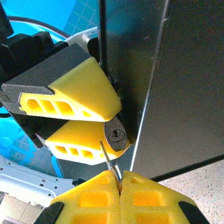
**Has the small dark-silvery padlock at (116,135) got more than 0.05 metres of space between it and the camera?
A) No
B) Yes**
B

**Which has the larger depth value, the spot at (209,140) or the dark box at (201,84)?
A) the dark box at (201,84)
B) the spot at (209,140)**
B

